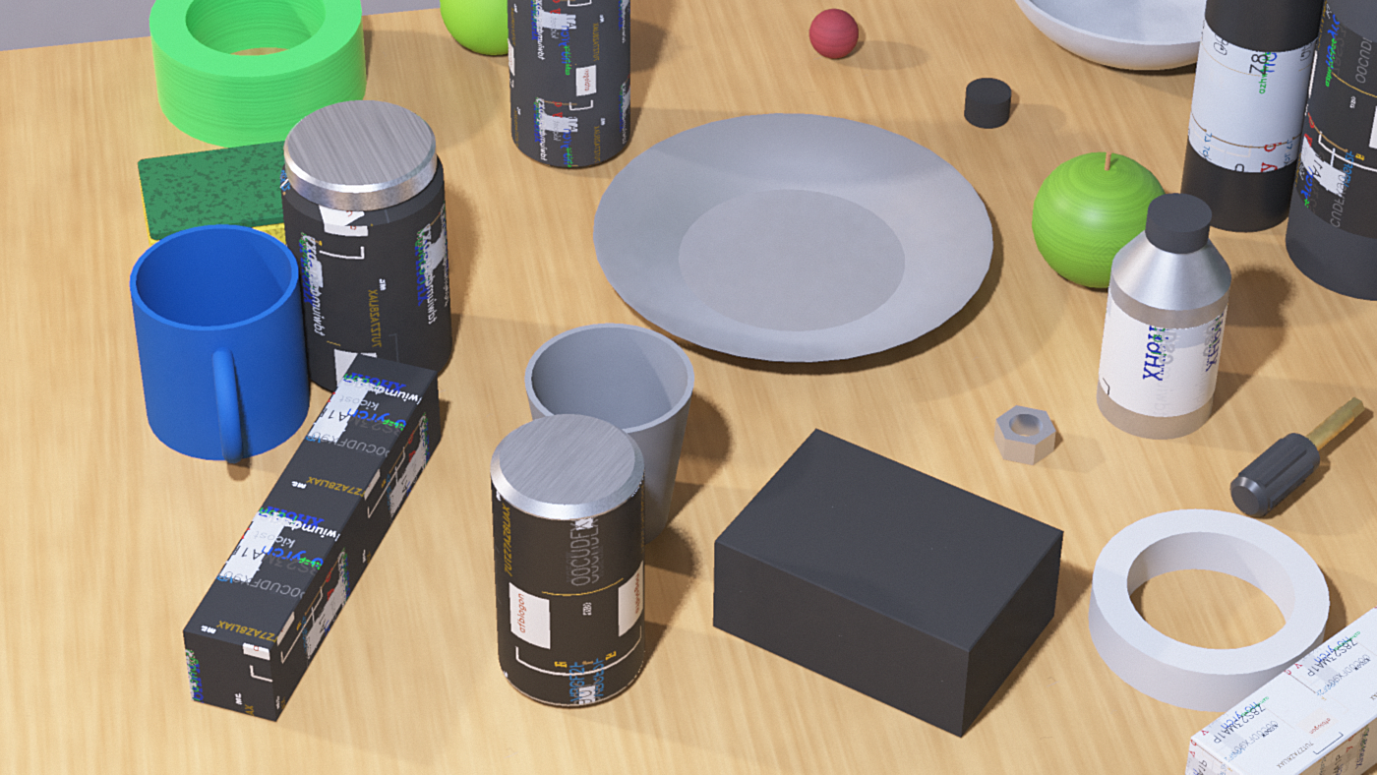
dist the box seen at column 313, row 538 to the cap seen at column 987, row 102: 1.6 feet
farther from camera (the box seen at column 313, row 538 vs the cap seen at column 987, row 102): The cap
the bottle seen at column 1165, row 324 camera depth: 5.1 feet
pixel column 1180, row 528 observed depth: 5.0 feet
